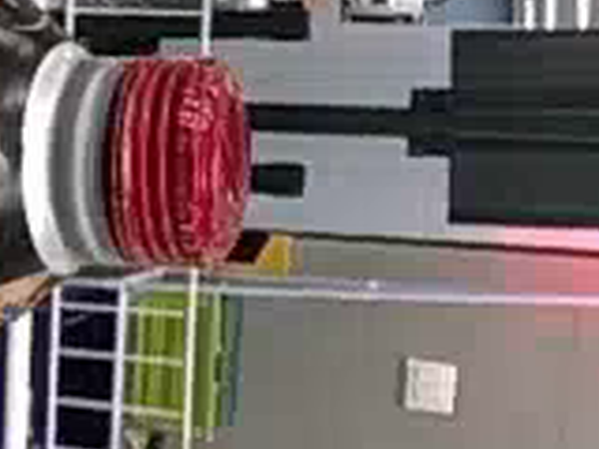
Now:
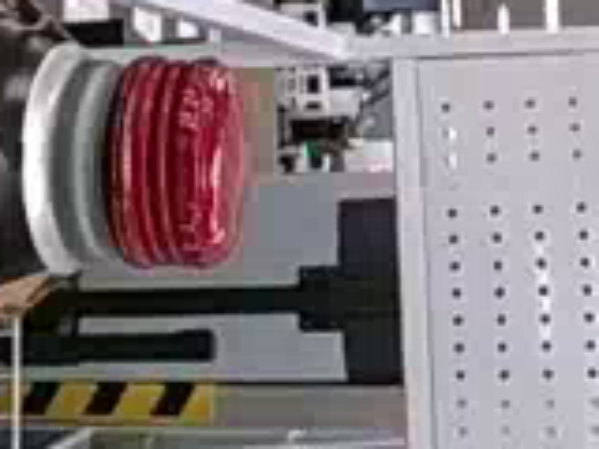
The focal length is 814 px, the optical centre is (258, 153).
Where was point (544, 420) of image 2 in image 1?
out of view
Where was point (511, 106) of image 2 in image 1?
out of view
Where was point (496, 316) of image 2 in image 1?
out of view
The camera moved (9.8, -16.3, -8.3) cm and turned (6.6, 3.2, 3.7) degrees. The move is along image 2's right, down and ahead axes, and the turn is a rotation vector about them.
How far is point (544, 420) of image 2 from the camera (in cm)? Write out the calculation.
Same point in image 1: out of view, so can't triangulate
Depth ≈ 46.6 cm
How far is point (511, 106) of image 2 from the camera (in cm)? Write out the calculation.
Same point in image 1: out of view, so can't triangulate
Depth ≈ 48.9 cm
